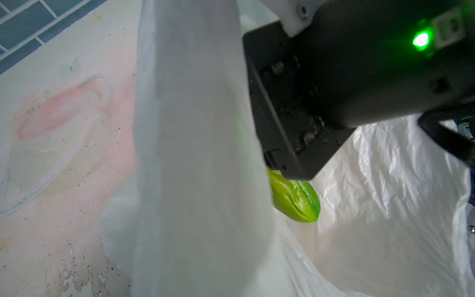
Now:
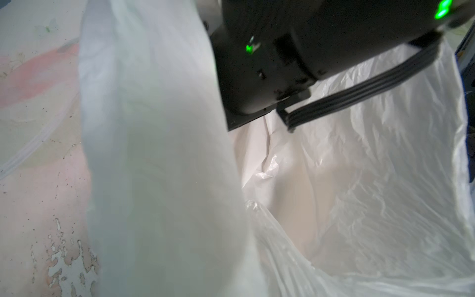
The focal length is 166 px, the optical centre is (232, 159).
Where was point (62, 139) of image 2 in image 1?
[78, 167]
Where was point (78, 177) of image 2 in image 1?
[91, 203]
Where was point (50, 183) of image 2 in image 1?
[66, 210]
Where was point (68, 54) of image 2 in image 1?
[87, 89]
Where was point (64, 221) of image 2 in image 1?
[77, 246]
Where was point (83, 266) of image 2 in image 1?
[91, 292]
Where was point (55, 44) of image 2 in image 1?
[76, 80]
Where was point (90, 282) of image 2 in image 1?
out of view
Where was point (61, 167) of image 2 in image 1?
[76, 194]
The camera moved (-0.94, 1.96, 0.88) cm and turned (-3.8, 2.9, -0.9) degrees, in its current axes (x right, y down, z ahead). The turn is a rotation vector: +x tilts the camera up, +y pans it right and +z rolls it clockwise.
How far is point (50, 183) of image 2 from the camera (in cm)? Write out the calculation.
Same point in image 1: (66, 210)
Lens distortion: small, but non-square pixels can throw off triangulation
Depth by eye ≈ 23.9 cm
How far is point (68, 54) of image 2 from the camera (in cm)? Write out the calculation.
Same point in image 1: (87, 89)
Lens distortion: small, but non-square pixels can throw off triangulation
Depth by eye ≈ 29.4 cm
